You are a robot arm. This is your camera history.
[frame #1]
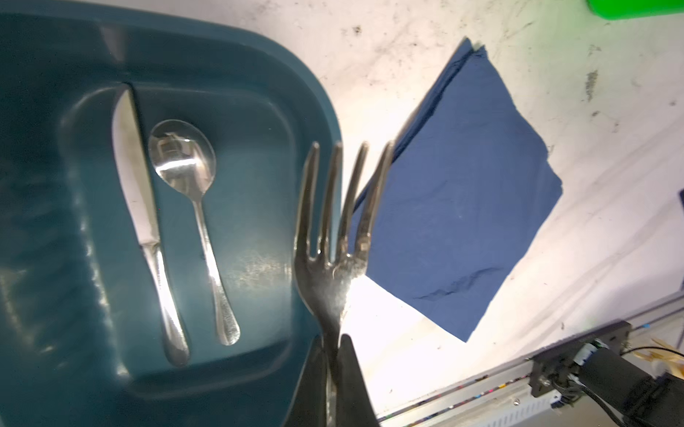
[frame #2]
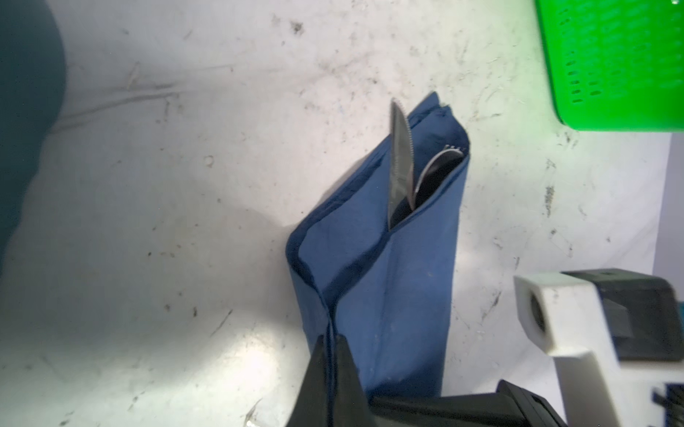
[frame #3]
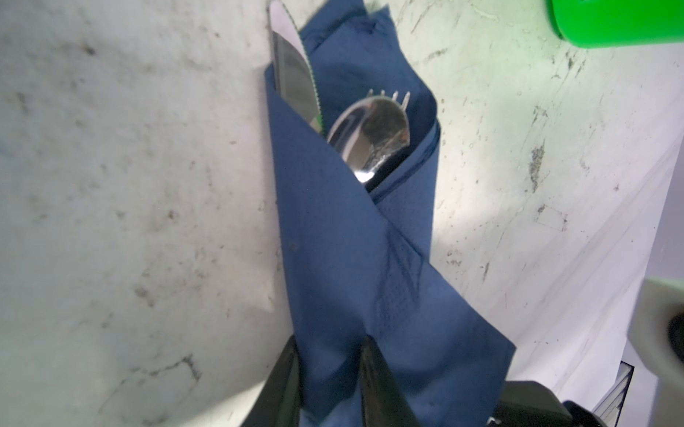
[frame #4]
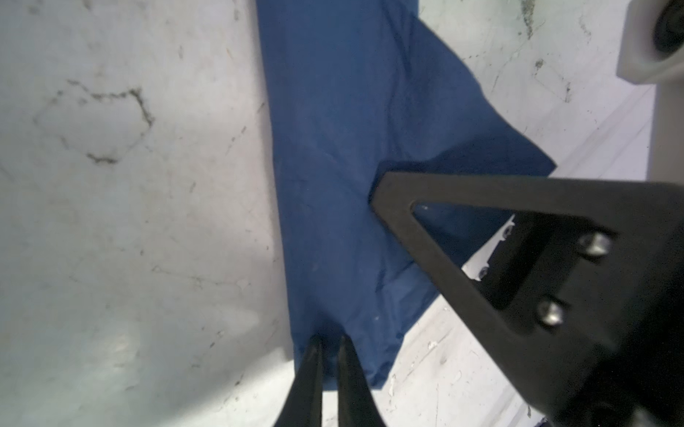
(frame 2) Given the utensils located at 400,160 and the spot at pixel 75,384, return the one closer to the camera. the spot at pixel 75,384
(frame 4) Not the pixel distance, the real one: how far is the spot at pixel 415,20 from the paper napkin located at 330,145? 56 millimeters
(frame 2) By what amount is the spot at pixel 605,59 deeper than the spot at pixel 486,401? 42 millimeters
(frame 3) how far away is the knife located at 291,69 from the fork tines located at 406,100 47 millimeters
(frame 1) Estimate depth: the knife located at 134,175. 154 millimeters
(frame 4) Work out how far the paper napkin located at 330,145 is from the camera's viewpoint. 91 millimeters
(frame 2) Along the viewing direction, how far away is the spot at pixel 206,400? 109 millimeters
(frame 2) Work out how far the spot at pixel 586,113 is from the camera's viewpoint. 211 millimeters
